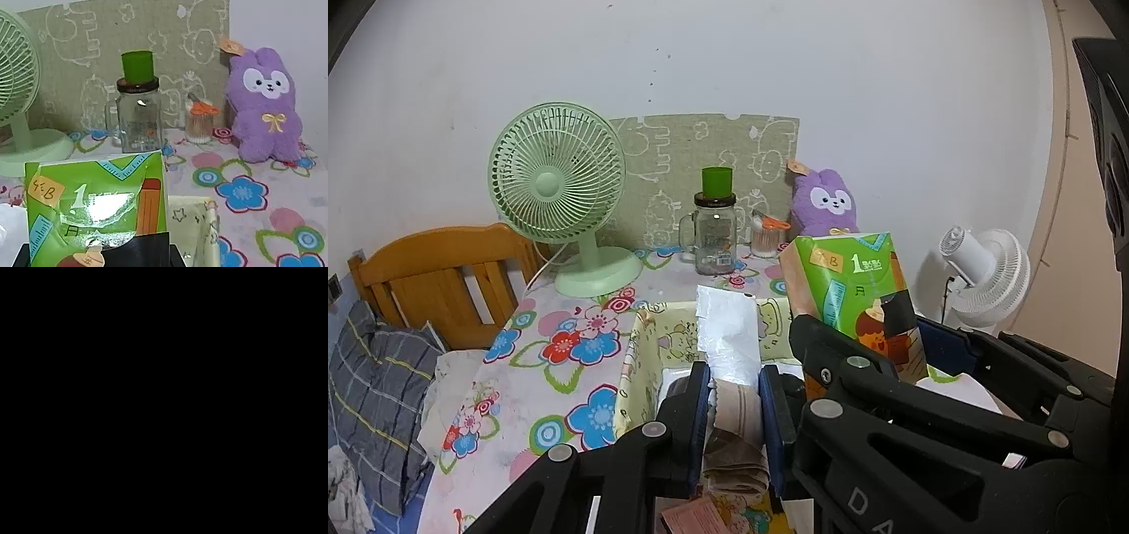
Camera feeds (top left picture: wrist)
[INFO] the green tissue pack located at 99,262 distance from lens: 9.0 cm
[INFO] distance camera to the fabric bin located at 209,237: 24.5 cm
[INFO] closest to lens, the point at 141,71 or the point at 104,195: the point at 104,195
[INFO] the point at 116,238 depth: 9.4 cm
